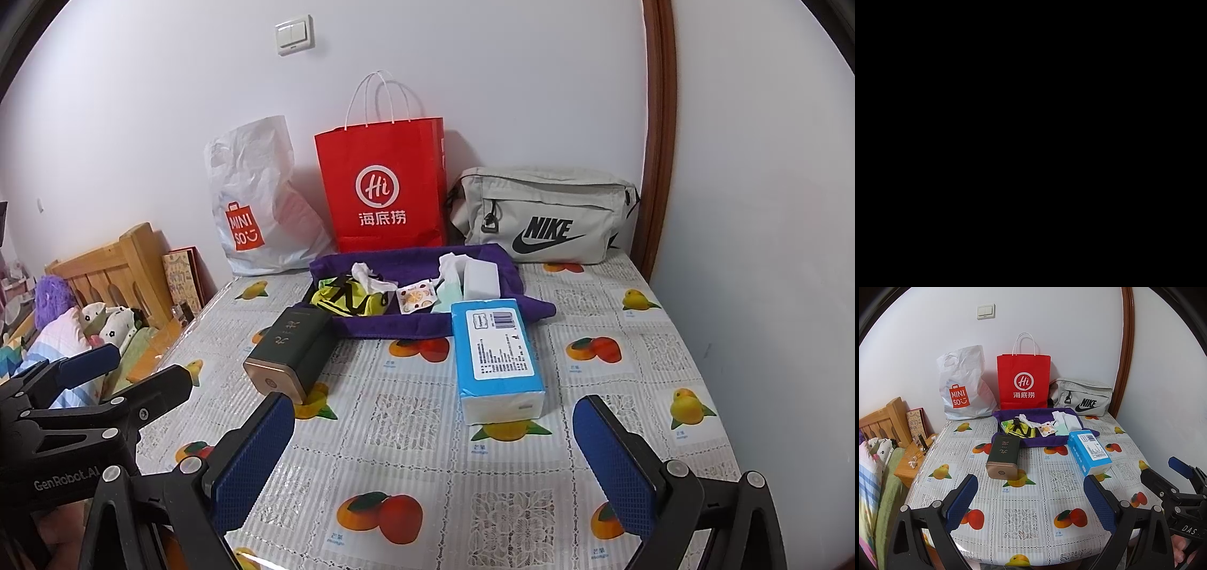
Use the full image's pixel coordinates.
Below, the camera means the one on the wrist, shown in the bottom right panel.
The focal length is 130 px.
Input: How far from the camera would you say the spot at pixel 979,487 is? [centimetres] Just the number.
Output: 32.4
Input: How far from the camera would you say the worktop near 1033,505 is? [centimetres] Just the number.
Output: 30.0
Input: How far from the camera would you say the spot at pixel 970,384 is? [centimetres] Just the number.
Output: 45.2
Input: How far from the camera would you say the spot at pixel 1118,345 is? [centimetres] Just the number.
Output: 53.8
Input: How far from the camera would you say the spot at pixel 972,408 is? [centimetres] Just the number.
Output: 52.5
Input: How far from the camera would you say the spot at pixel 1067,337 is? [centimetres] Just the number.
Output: 52.8
